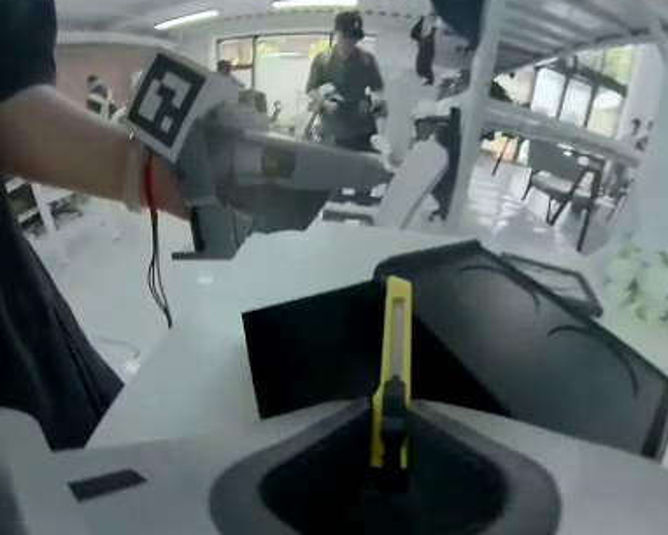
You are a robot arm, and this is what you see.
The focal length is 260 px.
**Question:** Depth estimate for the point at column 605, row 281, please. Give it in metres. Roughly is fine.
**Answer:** Roughly 0.29 metres.

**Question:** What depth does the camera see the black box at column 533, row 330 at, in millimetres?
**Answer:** Roughly 161 millimetres.

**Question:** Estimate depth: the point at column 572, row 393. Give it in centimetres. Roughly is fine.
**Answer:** Roughly 11 centimetres.

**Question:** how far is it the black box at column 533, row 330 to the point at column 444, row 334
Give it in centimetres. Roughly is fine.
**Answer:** Roughly 8 centimetres.

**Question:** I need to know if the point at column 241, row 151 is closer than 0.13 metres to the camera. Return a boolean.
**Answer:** False

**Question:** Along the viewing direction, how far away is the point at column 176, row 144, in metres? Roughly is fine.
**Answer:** Roughly 0.16 metres.

